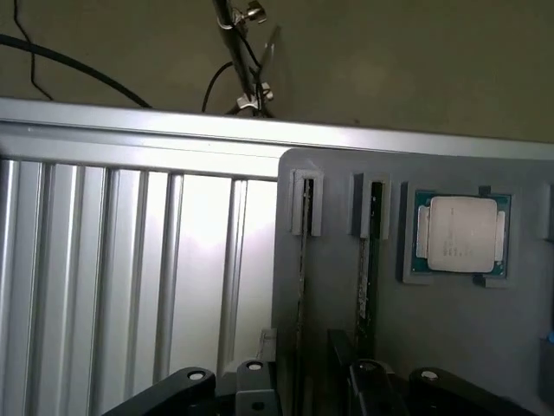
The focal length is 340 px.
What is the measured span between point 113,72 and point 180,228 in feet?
3.50

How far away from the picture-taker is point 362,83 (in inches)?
41.77

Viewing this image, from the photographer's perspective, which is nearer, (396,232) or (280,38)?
(396,232)

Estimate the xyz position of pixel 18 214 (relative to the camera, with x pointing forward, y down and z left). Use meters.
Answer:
(0.209, 0.002, 0.160)

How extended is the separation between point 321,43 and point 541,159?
99.0cm

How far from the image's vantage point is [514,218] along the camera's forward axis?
19.1 cm

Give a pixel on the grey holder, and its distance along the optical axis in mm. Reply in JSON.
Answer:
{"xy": [485, 347], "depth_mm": 203}

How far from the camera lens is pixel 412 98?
1062 millimetres

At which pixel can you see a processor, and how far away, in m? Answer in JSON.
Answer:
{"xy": [463, 234], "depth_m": 0.189}

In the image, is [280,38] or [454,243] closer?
[454,243]

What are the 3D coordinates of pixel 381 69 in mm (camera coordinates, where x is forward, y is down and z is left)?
(1061, -445, -329)

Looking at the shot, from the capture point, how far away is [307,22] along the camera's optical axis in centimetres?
105.9

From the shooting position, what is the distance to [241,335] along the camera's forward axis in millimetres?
210

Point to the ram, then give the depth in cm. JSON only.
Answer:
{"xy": [302, 260], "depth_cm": 18.7}

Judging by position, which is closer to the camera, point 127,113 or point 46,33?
point 127,113

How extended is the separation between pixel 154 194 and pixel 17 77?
3.961 ft

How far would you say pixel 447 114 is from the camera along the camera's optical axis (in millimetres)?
1063

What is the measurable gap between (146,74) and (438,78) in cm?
91.7

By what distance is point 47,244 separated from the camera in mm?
211

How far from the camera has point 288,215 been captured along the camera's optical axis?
0.657ft
